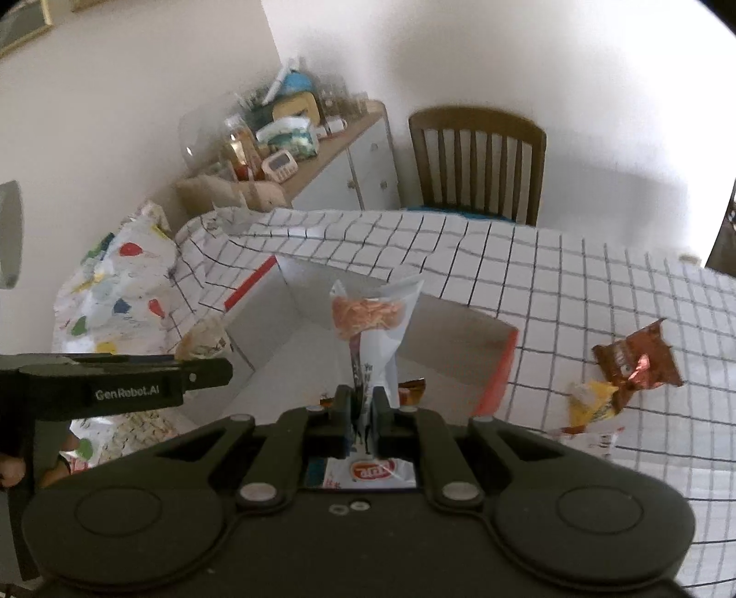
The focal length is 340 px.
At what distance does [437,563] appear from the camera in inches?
1.55

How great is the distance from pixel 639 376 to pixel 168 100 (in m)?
1.040

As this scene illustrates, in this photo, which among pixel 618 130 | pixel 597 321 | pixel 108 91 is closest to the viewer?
pixel 597 321

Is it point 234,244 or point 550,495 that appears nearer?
point 550,495

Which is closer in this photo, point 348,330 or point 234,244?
point 348,330

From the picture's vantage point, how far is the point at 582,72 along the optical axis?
623 mm

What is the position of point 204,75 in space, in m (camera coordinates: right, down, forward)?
(-0.435, -0.660, 0.705)

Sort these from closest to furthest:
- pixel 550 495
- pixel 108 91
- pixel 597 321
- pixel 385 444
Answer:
pixel 550 495
pixel 385 444
pixel 597 321
pixel 108 91

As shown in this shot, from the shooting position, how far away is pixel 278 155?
686mm

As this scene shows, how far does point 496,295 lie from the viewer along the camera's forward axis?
40.1 cm

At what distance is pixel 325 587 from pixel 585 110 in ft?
3.699

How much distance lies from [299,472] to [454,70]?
1090 mm

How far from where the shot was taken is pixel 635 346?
249 mm

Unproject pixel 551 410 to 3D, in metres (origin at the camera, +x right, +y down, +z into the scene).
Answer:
(0.187, 0.095, 0.289)

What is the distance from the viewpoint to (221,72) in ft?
2.471

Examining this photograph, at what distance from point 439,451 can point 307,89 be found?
1.111 meters

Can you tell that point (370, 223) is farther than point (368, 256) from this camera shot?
Yes

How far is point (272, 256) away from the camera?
37.3cm

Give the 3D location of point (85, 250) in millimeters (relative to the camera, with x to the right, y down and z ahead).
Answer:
(-602, -137, 558)

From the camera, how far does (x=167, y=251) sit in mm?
558

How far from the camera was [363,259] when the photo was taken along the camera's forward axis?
495 millimetres

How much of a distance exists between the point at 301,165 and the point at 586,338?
693mm

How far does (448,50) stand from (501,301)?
83.5 centimetres
